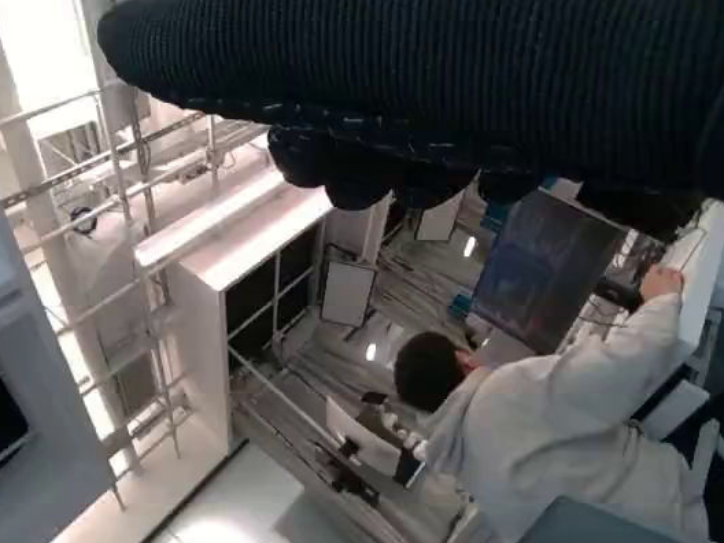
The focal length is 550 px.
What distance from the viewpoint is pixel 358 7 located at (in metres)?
0.065

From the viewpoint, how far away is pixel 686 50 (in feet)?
0.171

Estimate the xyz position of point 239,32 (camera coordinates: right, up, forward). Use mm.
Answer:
(-17, 32, 74)

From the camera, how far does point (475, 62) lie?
62 mm

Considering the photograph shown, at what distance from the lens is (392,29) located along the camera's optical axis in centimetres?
6.4

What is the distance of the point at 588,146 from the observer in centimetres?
6.1

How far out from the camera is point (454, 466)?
1163mm

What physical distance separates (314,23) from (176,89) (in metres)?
0.027

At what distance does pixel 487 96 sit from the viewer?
0.063 m

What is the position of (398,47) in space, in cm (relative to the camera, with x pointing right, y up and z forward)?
(0.4, 2.7, 6.5)

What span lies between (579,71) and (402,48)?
20 millimetres

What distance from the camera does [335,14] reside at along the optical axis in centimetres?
6.7

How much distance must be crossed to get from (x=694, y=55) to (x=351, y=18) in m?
0.037

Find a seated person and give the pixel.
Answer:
[545, 418]
